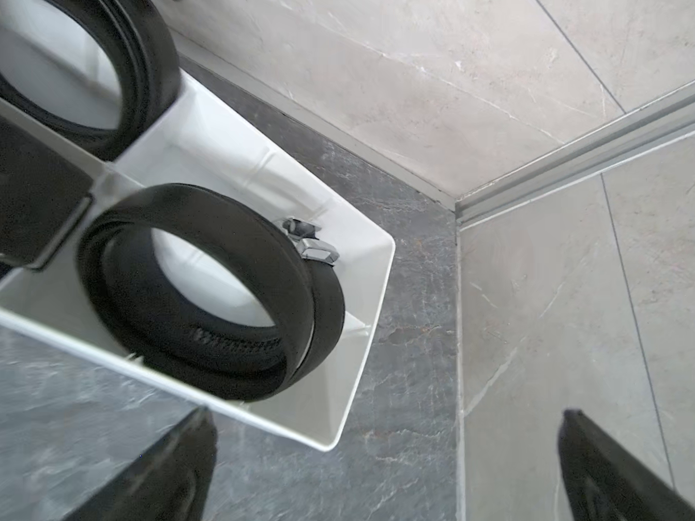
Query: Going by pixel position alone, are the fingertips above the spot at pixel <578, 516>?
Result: Yep.
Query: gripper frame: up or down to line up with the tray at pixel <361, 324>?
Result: Down.
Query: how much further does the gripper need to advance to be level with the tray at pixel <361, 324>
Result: Roughly 0.144 metres.
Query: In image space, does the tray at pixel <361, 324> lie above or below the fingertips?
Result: Above.
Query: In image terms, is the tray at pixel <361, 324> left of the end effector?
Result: Yep.
